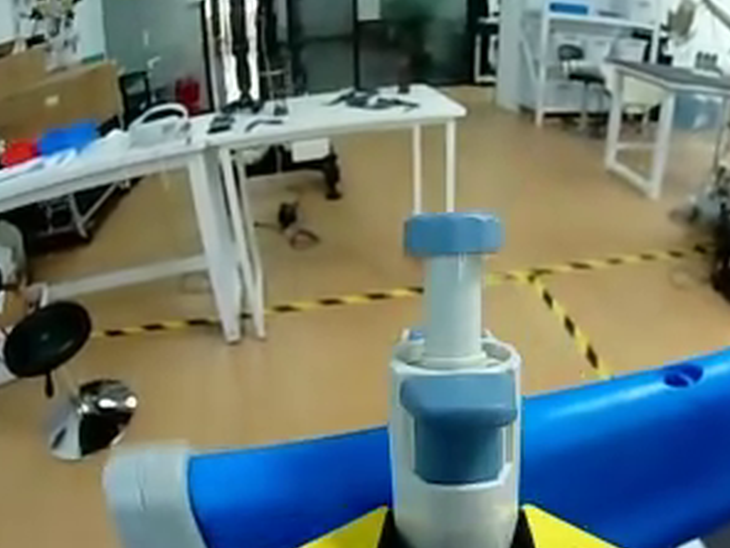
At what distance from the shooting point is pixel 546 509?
120mm

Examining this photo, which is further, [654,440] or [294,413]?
[294,413]

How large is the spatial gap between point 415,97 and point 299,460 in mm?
1767

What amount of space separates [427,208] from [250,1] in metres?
1.526

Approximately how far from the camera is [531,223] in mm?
2511

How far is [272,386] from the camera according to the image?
1659 mm

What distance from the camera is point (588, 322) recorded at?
1.791 m

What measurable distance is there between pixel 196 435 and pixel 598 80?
378.5 cm

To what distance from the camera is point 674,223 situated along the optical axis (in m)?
2.443

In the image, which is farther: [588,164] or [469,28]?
[469,28]

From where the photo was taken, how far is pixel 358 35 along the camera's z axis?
5.176 metres

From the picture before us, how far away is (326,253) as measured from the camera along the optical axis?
93.87 inches

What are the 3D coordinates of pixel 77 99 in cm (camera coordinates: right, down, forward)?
(-164.4, -98.6, 251.4)

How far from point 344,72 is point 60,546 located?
5113mm

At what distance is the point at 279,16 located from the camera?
2742 mm

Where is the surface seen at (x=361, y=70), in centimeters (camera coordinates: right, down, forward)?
(-9.6, -218.7, 534.9)

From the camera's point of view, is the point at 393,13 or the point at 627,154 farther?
the point at 393,13
